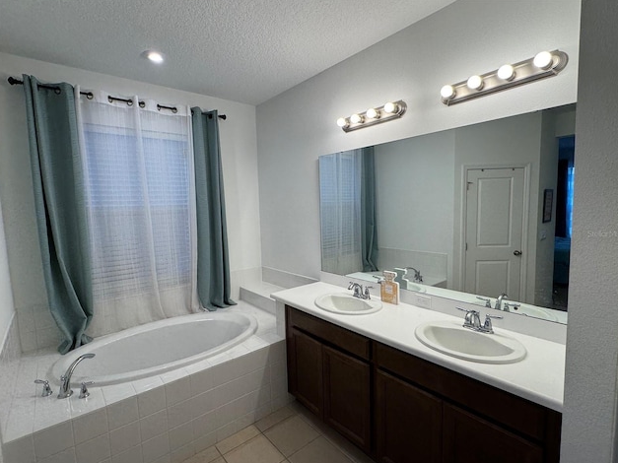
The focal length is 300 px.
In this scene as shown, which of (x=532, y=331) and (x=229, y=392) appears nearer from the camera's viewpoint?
(x=532, y=331)

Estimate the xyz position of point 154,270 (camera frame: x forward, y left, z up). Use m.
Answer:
(2.60, 1.32, -0.33)

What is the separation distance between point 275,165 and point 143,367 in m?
2.11

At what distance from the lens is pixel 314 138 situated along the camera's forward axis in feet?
8.53

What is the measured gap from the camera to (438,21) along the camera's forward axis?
1.72 metres

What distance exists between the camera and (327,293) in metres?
2.29

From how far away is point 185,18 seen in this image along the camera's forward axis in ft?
5.64

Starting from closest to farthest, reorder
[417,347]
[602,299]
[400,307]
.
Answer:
[602,299]
[417,347]
[400,307]

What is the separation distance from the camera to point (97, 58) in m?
2.13

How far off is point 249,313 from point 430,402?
1808mm

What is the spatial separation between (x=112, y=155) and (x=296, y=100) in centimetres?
158

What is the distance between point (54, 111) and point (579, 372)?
10.2 feet

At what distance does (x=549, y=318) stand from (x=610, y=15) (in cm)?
123

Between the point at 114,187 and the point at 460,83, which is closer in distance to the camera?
the point at 460,83

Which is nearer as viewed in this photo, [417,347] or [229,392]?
[417,347]

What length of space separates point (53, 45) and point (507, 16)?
2630 mm

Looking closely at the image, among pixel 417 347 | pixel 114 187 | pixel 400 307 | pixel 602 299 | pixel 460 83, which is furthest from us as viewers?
pixel 114 187

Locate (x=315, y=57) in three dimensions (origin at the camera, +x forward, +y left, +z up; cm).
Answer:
(222, -5, 127)

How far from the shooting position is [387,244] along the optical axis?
7.11ft

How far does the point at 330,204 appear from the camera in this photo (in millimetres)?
2537

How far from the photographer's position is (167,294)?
2713 millimetres

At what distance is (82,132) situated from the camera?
222 cm

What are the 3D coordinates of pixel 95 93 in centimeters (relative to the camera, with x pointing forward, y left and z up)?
(228, 160, 104)
